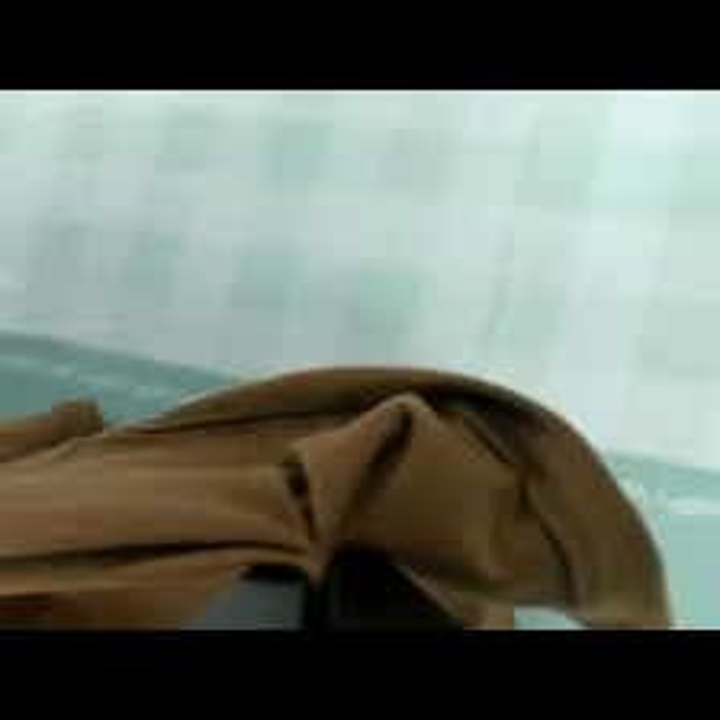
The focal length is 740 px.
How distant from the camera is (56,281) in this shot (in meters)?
0.51

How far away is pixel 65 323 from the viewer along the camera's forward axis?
49.8 centimetres

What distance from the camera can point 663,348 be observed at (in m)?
0.38

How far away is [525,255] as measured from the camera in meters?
0.41

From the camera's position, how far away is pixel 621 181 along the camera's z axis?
392mm

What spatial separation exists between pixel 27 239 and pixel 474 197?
309 millimetres

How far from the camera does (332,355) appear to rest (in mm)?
436

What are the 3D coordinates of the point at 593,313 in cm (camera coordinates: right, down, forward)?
(14.9, -4.6, 39.1)

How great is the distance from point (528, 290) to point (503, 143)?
86 mm

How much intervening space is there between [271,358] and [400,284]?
89 mm

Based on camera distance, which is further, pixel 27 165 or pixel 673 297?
pixel 27 165

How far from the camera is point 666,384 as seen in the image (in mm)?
375

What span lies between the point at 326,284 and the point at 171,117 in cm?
16.5

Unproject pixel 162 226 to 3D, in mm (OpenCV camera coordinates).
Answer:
(-99, -114, 483)

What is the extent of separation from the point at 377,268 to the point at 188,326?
0.13 meters

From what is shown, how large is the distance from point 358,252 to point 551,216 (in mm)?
110

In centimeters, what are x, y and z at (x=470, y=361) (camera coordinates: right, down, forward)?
(8.8, -2.1, 41.0)

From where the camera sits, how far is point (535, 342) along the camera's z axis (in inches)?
15.72

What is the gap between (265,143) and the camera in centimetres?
46.5

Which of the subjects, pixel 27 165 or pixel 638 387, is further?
pixel 27 165
